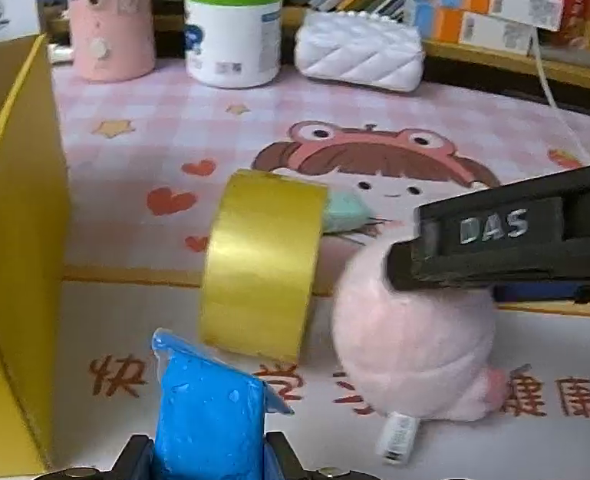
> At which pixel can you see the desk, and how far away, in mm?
[364, 110], 527 millimeters
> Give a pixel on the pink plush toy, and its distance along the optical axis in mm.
[414, 352], 210 millimeters
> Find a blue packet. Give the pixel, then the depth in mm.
[209, 436], 131 millimeters
